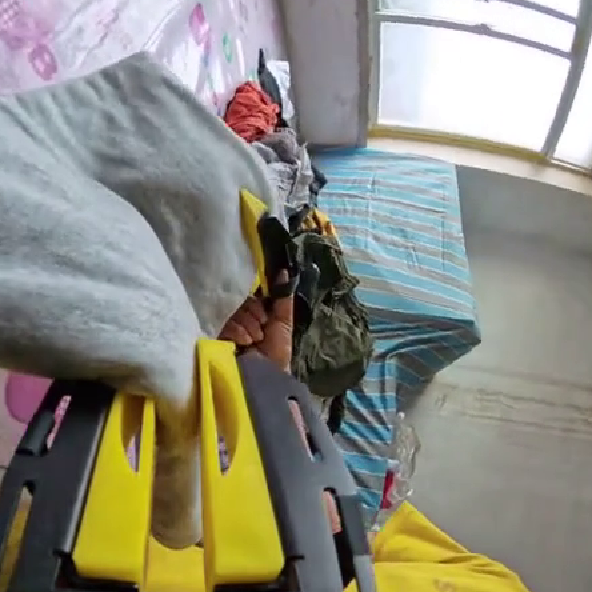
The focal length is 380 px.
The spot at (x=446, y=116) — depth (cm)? 275.9
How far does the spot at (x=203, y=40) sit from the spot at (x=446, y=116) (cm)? 239.7
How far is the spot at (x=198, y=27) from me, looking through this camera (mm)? 893
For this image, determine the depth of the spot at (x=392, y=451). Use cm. 191.7
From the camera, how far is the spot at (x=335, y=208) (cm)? 249.6
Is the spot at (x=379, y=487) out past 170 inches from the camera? no
